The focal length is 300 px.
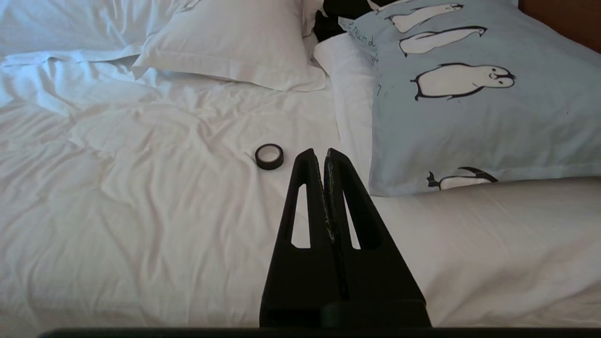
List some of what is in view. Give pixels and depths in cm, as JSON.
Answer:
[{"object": "bed", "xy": [140, 211], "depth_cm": 48.7}]

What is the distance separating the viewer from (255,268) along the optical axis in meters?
0.421

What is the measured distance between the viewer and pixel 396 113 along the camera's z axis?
0.415m

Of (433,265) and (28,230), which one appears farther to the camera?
(28,230)

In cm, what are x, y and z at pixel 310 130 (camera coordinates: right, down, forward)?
(1.9, -8.7, 66.6)

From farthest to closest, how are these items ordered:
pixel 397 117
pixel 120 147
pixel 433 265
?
pixel 120 147 > pixel 397 117 > pixel 433 265

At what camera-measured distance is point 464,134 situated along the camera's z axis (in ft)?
1.208

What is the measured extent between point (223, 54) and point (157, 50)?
15.9 centimetres

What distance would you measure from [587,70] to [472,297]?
0.305 meters

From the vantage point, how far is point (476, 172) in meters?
0.376

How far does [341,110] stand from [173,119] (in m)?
0.372

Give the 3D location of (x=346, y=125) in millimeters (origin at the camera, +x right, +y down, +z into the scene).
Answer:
(91, -89, 613)

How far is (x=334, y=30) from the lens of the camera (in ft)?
3.126

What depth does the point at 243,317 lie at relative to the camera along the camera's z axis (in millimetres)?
388

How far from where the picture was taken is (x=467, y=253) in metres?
0.345

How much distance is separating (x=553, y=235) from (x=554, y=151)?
0.325 ft

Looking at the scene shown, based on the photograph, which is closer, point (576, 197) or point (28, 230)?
point (576, 197)

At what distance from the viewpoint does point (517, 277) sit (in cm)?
33.5
